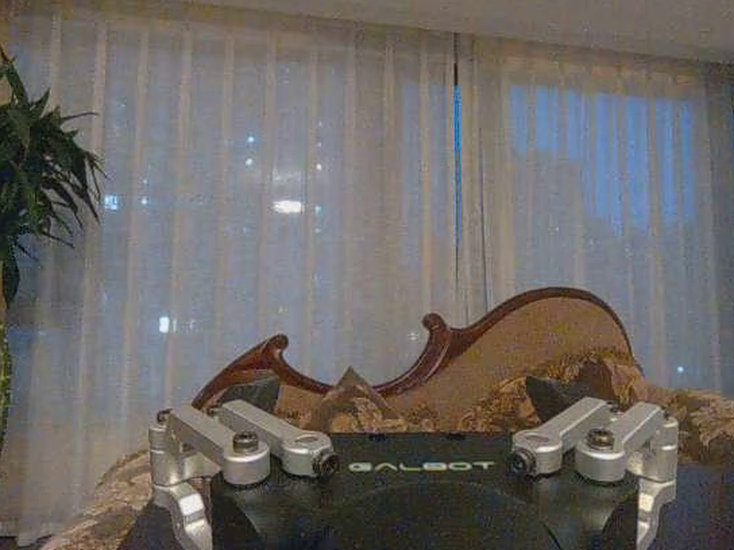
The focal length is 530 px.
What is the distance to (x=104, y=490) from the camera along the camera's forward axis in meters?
1.212

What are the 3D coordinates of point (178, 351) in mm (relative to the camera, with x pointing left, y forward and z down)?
(857, 2440, 347)

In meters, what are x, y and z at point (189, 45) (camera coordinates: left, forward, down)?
(0.839, 2.493, -1.088)

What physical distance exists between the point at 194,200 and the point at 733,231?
2908mm

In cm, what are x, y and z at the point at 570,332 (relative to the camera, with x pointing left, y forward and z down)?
(-76.7, 199.5, 21.6)

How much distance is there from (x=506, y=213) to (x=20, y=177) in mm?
2104

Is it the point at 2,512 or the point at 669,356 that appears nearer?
the point at 2,512

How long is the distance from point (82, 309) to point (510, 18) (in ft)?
7.567

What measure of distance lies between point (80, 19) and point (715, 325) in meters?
3.568

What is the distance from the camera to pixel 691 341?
111.63 inches

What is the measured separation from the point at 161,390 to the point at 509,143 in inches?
82.72

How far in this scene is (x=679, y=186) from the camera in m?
2.920

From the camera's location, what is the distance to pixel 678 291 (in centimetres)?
285.2

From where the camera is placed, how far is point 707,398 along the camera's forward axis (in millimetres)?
1691

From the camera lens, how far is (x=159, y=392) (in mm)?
2413

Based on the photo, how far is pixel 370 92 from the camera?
2.625 metres

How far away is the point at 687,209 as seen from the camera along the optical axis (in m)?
2.913

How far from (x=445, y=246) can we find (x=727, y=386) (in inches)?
68.05

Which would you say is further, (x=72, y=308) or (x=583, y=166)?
(x=583, y=166)

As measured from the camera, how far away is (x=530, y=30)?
8.067ft
